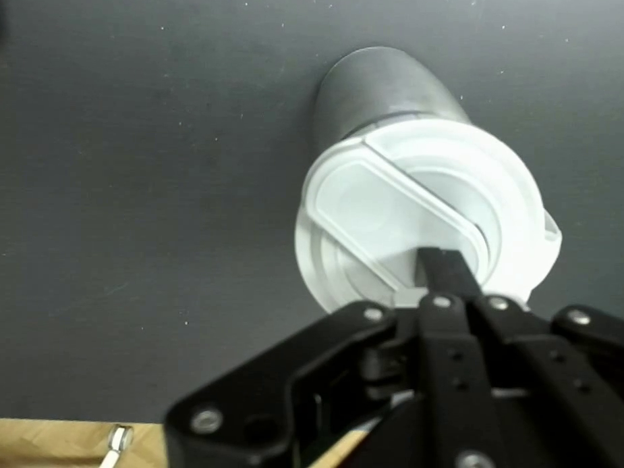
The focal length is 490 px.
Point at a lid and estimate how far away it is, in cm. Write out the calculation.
Pixel: (415, 186)
Opposite edges: (297, 219), (542, 206)
Span in pixels = √((542 - 297)² + (219 - 206)²) = 245 px
True span ≈ 8.7 cm
Depth = focal length · true span / span in pixels = 490 · 8.7 / 245 = 17.4 cm
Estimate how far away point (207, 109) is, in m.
0.392
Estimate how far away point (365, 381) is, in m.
0.123
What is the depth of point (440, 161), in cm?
16.7
